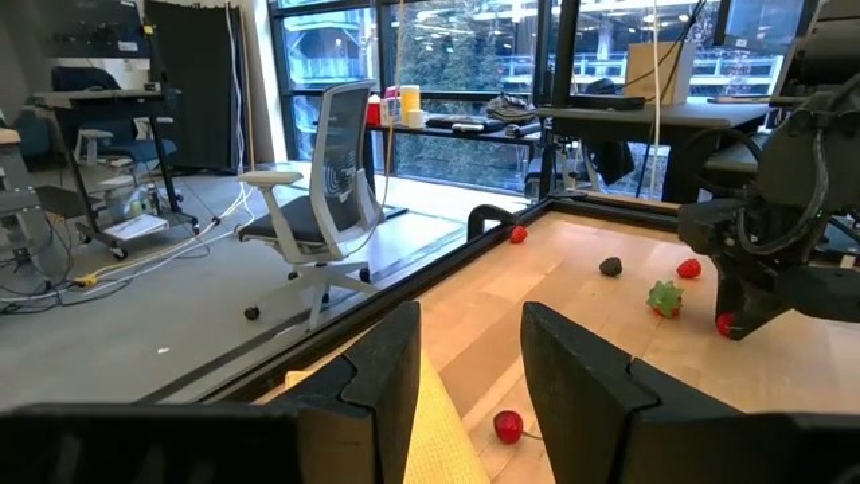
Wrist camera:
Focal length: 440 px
Input: Which direction of camera yaw, right or left, would bring the tan board seen at column 789, row 370 closer to the middle of the image?
Output: Right
Input: If you read the photo like a line of Hebrew text, does the tan board seen at column 789, row 370 come before or after the middle?
Output: Before
